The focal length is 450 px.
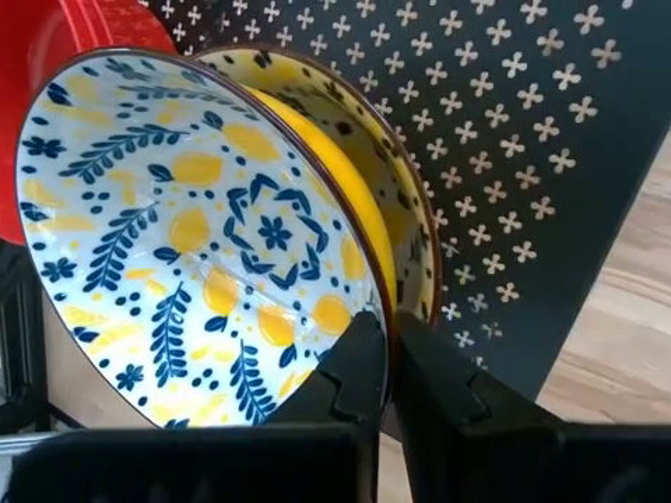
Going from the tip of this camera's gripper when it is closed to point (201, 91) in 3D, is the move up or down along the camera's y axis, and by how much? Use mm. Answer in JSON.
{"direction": "up", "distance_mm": 61}

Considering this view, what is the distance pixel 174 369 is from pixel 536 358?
12.9cm

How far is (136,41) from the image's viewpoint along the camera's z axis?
0.595 ft

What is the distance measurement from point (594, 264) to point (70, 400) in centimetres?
70.5

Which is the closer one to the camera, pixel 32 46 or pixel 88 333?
pixel 88 333

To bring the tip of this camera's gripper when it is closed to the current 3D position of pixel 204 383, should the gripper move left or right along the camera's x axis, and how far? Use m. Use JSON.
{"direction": "left", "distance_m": 0.057}

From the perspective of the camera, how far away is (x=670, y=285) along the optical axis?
0.268m

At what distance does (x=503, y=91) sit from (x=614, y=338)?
0.216 metres

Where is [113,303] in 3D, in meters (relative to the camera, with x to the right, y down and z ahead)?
(-0.079, 0.019, 0.162)

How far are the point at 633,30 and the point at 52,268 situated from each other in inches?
7.69

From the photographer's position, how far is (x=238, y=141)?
13.6 centimetres

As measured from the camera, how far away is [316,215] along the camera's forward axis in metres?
0.138

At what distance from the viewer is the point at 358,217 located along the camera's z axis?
9.8 centimetres

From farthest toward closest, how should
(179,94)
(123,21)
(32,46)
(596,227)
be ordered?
1. (32,46)
2. (123,21)
3. (596,227)
4. (179,94)

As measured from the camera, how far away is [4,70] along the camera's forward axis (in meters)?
0.219

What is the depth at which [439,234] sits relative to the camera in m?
0.169

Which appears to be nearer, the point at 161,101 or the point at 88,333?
the point at 161,101

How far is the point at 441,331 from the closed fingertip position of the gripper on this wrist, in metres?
0.076

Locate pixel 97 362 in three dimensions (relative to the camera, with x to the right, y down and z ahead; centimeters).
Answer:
(-8.1, 3.8, 15.4)

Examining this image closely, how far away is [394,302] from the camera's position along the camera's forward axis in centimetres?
10.5

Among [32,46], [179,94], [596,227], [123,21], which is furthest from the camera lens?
[32,46]

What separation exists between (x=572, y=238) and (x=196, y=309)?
0.133 m

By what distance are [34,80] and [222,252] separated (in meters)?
0.149

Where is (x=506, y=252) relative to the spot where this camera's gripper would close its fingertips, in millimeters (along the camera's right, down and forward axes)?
(48, -18, 49)

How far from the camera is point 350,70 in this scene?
0.170 meters

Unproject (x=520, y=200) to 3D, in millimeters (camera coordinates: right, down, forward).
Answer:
(63, -17, 152)
